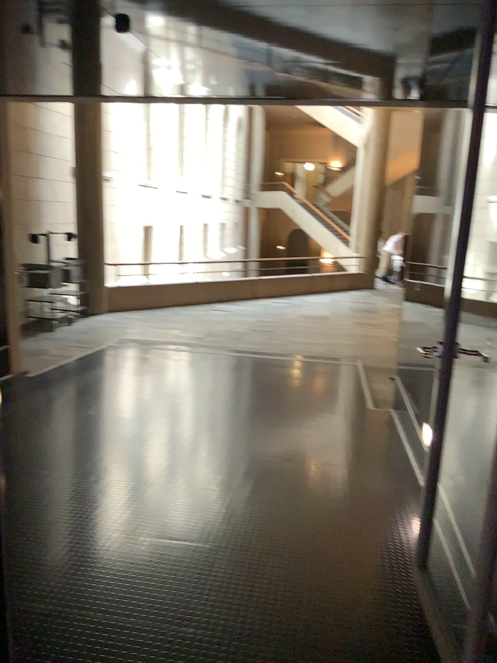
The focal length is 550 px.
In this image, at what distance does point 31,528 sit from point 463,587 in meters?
2.09

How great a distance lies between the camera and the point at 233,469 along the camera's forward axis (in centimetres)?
364

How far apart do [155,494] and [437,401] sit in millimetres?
1808

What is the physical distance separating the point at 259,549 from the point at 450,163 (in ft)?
8.58

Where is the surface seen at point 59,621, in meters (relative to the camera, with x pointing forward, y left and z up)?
(2.15, 0.74, -1.14)

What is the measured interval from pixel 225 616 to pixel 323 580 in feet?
1.68

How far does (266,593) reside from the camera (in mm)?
2398

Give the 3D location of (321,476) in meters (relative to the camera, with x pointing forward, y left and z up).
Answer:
(3.60, -0.47, -0.96)

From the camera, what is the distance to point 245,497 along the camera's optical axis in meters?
3.29

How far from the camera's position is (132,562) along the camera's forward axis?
2.58 meters

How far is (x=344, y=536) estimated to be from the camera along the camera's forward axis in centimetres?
290

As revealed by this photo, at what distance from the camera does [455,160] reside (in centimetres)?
344

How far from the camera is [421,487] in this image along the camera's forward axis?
2.37 meters

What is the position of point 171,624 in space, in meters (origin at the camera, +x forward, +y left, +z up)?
(2.18, 0.31, -1.17)

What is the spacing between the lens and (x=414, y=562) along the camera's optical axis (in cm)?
254

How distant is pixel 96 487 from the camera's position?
336cm
